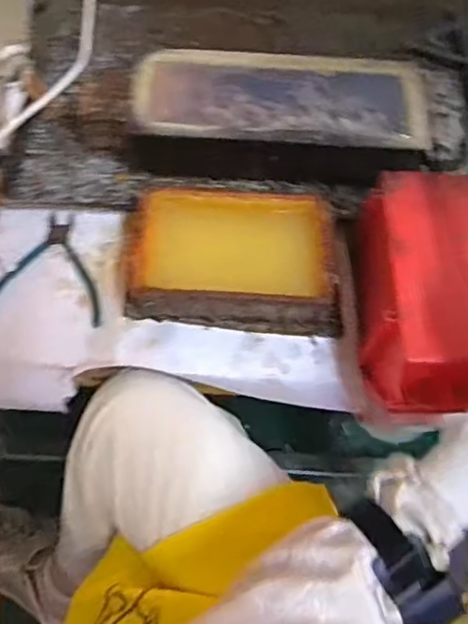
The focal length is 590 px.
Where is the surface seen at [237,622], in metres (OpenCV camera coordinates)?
(0.002, 0.170, 0.344)

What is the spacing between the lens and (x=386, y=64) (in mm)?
701

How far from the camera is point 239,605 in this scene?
359 millimetres

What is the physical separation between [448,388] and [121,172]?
446 mm

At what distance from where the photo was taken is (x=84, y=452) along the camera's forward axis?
0.553m

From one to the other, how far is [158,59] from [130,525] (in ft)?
1.691

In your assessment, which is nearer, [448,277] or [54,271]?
[448,277]

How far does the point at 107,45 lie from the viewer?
83.6cm

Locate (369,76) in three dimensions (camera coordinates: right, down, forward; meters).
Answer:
(0.165, -0.290, 0.696)

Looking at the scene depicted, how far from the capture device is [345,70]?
699 millimetres

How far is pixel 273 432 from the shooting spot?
138.9 cm

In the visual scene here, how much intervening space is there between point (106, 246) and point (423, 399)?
0.375 metres

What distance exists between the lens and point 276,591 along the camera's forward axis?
35.8cm

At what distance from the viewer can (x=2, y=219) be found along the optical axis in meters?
0.671

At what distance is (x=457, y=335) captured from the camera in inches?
19.60

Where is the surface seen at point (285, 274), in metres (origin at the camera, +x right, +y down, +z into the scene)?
(0.056, -0.044, 0.636)

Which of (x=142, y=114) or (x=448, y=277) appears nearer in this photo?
(x=448, y=277)

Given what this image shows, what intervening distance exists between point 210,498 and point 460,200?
37.1 centimetres

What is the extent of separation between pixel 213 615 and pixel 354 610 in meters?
0.083

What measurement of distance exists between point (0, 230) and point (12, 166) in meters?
0.095
